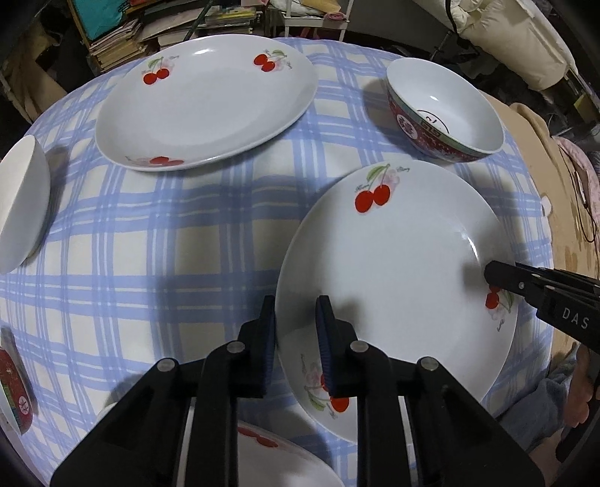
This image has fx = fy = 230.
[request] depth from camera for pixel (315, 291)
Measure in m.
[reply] about 0.126 metres
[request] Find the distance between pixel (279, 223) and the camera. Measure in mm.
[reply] about 136 millimetres
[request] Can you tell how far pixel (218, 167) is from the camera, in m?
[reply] about 0.144 metres
